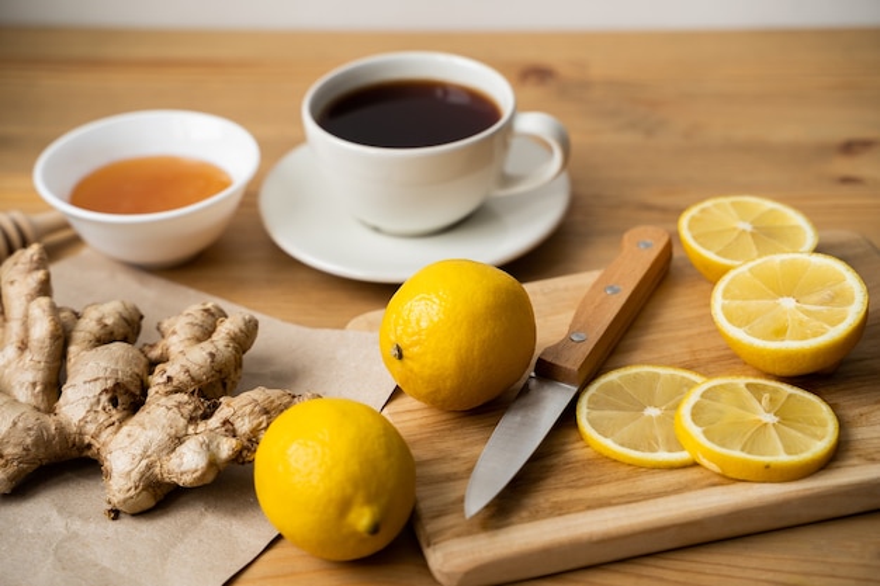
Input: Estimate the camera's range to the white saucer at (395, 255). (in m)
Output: approximately 0.722m
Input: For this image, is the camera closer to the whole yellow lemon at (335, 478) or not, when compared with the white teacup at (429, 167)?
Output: yes
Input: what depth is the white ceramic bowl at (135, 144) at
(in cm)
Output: approximately 76.7cm
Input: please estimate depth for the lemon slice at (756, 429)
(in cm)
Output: approximately 59.0cm
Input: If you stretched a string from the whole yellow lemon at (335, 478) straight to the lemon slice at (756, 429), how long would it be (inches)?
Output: approximately 6.4in
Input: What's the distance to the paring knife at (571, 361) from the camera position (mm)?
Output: approximately 624mm
